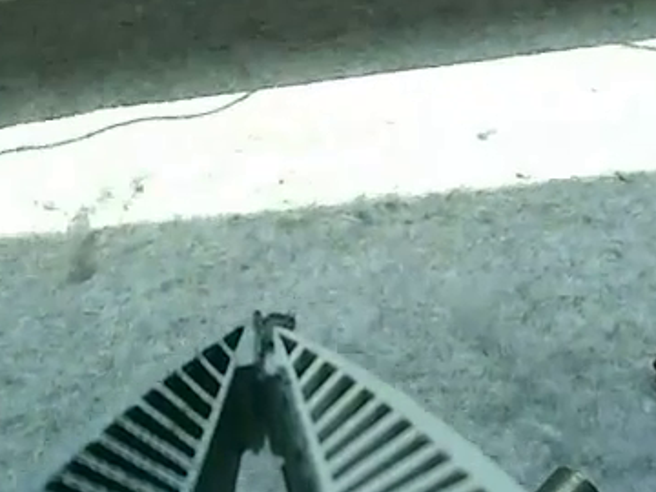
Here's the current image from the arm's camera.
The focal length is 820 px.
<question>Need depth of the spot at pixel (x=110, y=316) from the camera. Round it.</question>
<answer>About 32 centimeters</answer>
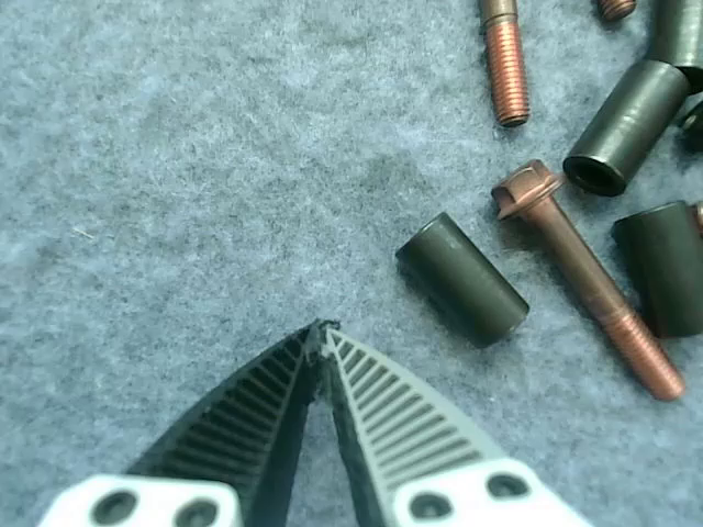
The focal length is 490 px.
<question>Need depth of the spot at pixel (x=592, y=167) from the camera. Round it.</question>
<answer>About 13 centimeters</answer>
